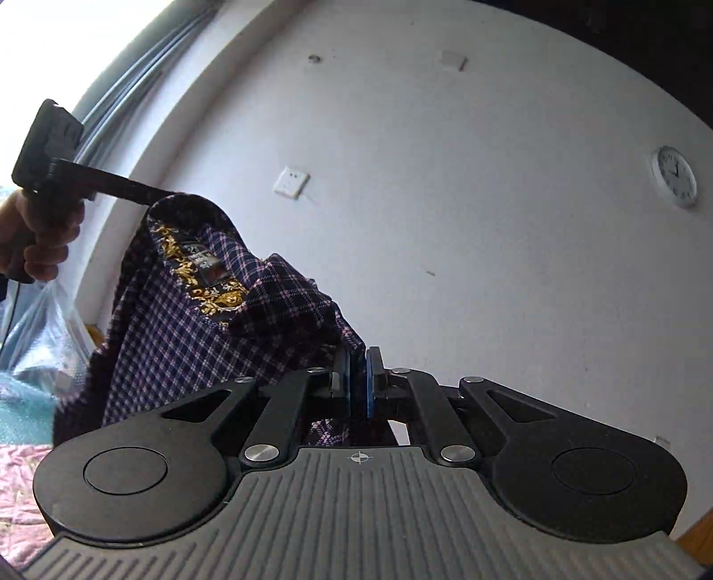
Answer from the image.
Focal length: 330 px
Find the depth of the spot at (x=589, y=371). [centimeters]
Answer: Depth: 67.0 cm.
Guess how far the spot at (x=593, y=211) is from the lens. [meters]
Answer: It's about 0.726 m away.
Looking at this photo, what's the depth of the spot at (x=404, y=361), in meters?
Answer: The camera is 0.770 m from the spot at (x=404, y=361).
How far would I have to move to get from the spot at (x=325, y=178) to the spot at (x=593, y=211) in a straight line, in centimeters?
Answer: About 75.2 cm.
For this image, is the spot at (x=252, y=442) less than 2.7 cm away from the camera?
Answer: no
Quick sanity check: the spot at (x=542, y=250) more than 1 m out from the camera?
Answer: no
